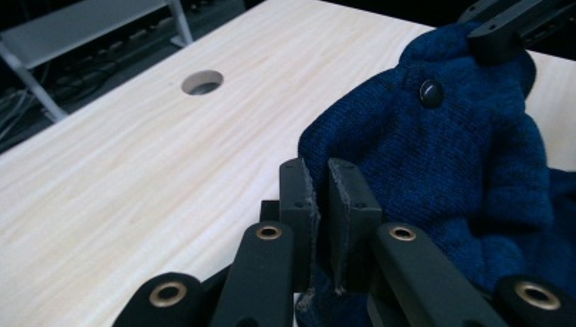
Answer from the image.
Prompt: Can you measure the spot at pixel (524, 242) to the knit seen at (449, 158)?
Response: 5.5 cm.

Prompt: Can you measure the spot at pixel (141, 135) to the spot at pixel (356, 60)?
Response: 25.4 cm.

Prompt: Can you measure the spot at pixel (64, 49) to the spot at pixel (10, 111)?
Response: 47.6 cm.

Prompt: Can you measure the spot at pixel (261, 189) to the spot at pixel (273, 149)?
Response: 4.4 cm.

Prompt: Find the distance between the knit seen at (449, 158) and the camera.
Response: 10.6 cm.

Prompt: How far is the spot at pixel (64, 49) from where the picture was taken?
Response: 135.2 cm.

